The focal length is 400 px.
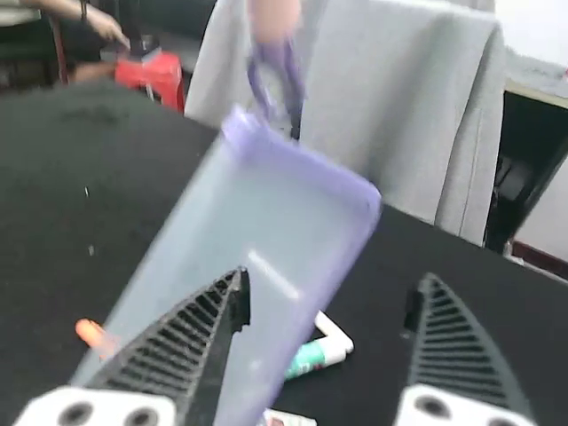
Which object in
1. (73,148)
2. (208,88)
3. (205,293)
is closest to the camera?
(205,293)

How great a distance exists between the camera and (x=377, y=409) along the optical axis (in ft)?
0.97

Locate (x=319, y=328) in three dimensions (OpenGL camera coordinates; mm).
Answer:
(34, -101, -340)

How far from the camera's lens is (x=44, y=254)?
375mm

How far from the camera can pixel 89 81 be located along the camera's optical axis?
27.19 inches

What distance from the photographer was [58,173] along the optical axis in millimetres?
474

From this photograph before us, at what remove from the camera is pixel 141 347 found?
9.1cm

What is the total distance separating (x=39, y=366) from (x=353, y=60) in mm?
537

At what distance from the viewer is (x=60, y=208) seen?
42.8 cm

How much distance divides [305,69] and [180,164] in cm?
26.4

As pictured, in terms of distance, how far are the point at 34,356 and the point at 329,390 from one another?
8.65 inches

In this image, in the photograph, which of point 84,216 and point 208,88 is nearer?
point 84,216

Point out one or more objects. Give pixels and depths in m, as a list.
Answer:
- white-and-teal marker [311,355]: 0.307 m

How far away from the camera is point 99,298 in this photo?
344 mm

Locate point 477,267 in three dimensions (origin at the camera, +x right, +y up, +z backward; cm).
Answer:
(21.2, -6.3, -43.3)

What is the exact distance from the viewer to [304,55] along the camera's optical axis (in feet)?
2.07

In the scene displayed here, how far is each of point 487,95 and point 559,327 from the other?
1.043 feet
